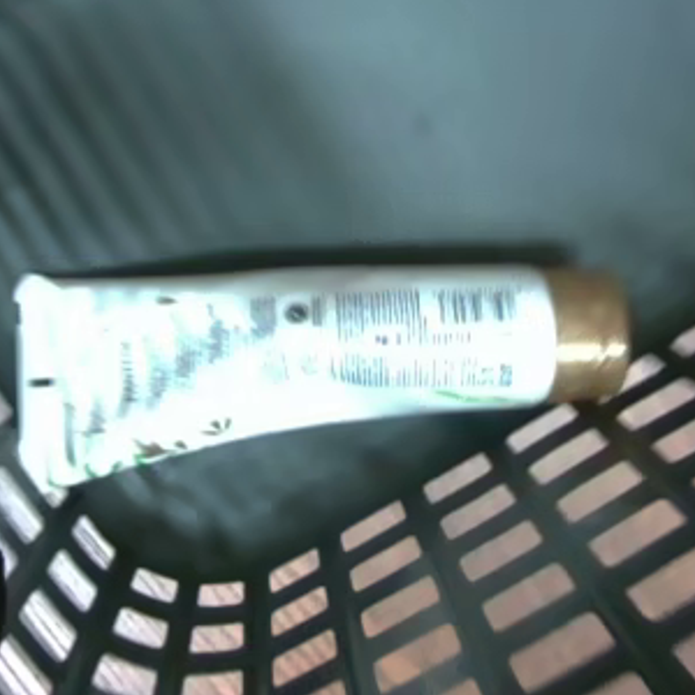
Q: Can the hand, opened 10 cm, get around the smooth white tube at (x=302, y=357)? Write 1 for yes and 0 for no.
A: 1
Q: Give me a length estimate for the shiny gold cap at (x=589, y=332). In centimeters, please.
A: Around 4.7 cm
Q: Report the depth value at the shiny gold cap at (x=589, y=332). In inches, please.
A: Around 9.9 in
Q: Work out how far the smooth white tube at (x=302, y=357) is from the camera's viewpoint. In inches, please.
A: Around 9.9 in
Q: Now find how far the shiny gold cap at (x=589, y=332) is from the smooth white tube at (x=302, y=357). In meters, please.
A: Around 0.096 m
